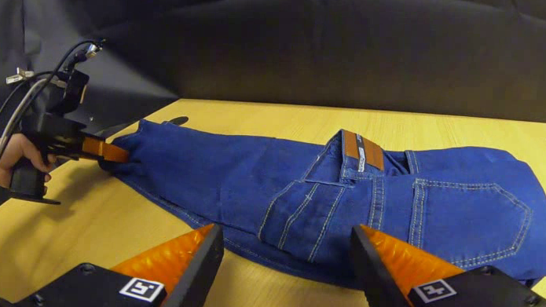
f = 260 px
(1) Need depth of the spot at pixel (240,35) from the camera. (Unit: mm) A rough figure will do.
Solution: 423
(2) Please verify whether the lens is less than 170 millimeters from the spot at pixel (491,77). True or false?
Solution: false
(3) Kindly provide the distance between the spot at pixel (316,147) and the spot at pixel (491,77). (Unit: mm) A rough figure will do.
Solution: 341
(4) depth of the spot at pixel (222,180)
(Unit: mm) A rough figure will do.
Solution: 310
